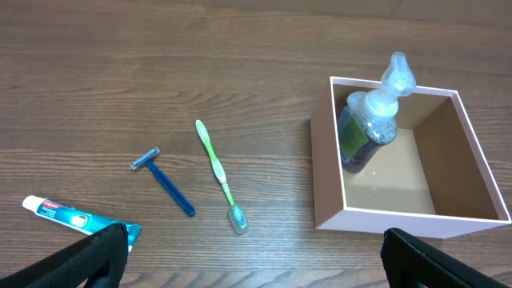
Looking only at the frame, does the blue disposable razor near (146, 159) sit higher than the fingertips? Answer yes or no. yes
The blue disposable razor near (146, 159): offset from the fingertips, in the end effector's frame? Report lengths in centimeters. left: 15.6 centimetres / down: 10.8 centimetres / forward: 24.8 centimetres
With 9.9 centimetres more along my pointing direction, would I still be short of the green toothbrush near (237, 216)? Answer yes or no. yes
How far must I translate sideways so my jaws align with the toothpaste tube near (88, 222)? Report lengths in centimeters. left: 20.6 centimetres
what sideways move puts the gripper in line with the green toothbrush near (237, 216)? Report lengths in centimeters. left: 2.5 centimetres
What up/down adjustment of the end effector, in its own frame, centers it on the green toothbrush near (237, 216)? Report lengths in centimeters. down: 15.7 centimetres
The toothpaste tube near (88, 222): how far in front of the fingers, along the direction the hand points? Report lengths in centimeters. about 16.9 centimetres
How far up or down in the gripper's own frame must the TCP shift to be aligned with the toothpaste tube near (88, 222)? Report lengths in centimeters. down: 15.2 centimetres
